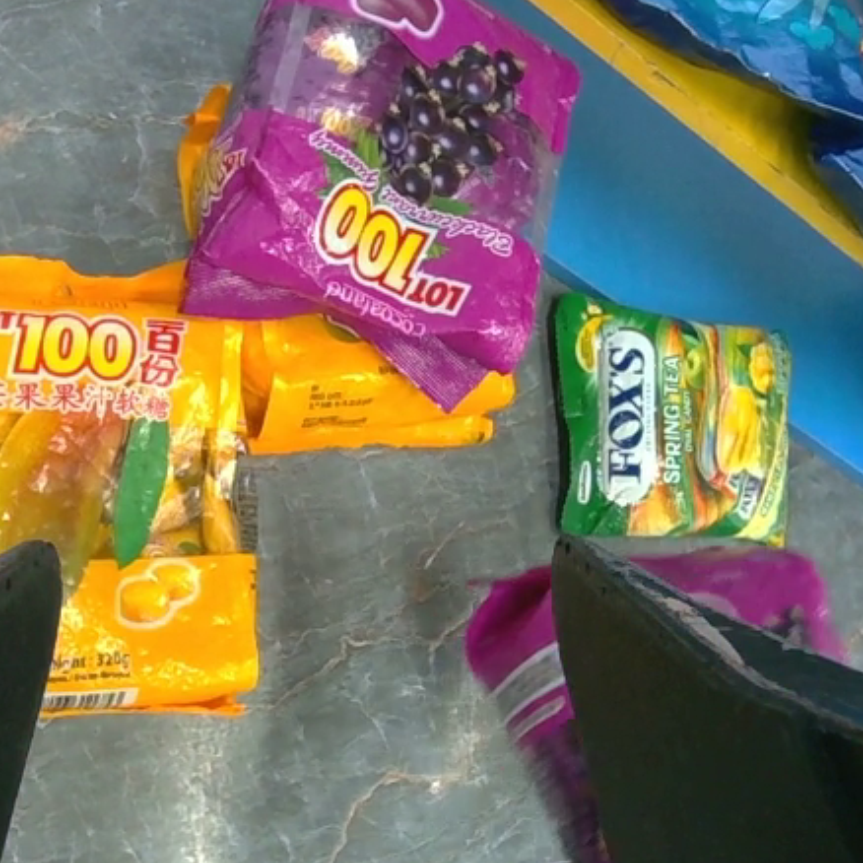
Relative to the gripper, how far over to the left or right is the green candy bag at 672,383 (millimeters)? Right: 206 mm
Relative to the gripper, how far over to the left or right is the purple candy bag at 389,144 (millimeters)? Right: 32 mm
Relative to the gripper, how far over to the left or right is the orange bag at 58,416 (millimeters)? Left: 84 mm
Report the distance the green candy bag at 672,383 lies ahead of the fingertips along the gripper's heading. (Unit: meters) Roughly 0.252 m
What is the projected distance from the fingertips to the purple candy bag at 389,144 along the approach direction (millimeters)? Roughly 207 mm
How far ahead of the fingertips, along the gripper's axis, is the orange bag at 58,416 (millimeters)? Roughly 115 mm
